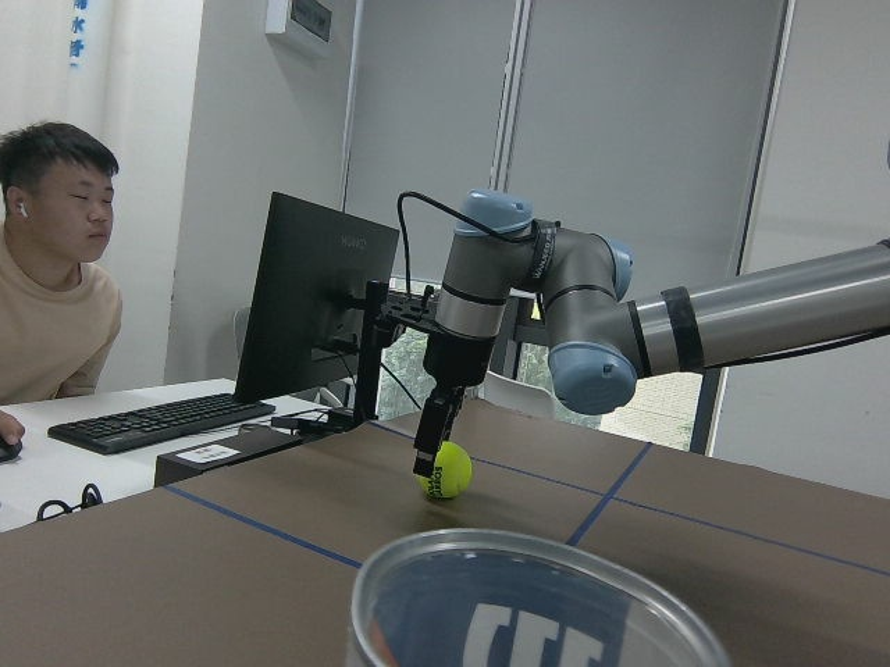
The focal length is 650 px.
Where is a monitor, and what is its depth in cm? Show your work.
Location: (323, 253)
Edge pixels: (301, 389), (335, 211)
Span in the image = √((335 − 301)² + (389 − 211)²) = 181 px
True span ≈ 31.2 cm
Depth = focal length × true span ÷ span in the image = 650 × 31.2 ÷ 181 = 112.0 cm
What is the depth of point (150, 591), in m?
0.487
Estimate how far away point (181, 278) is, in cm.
218.5
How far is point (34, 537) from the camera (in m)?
0.540
